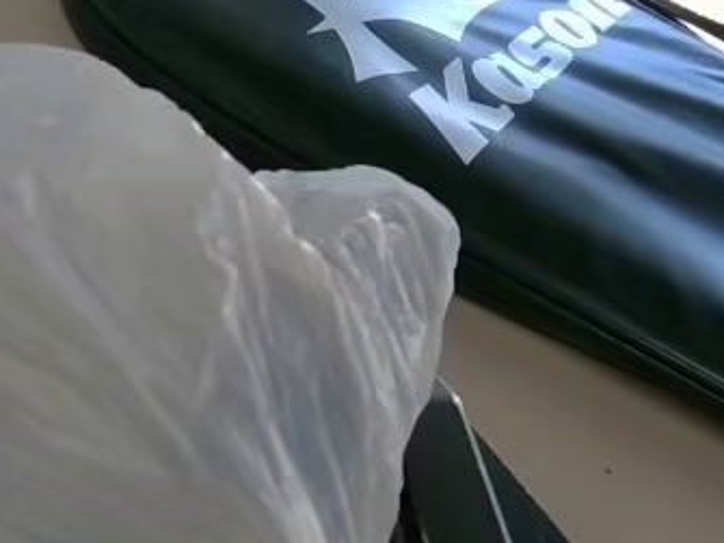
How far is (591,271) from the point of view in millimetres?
245

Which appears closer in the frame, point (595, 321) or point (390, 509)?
point (390, 509)

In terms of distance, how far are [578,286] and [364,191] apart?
166 mm

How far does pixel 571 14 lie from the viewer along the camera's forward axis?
0.359m

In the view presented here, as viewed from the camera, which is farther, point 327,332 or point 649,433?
point 649,433

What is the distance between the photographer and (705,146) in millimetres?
301

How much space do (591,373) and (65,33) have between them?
20.6 cm

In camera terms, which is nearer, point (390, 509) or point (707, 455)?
point (390, 509)

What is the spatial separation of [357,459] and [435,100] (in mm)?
220

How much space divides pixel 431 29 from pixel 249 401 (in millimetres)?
269

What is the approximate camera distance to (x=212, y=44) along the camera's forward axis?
0.894 ft

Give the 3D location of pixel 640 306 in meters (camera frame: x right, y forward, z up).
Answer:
(0.074, 0.242, -0.010)

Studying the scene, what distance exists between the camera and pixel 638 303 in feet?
0.794

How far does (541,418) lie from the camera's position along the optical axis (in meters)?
0.228

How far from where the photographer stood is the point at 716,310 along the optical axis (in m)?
0.243

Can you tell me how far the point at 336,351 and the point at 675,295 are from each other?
193 mm

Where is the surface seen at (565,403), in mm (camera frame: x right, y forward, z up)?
(53, 234, -35)

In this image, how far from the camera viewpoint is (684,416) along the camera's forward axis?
244 mm

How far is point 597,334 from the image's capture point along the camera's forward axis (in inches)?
9.60

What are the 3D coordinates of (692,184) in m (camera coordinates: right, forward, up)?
(0.100, 0.279, 0.026)

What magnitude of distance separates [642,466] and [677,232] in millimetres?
71
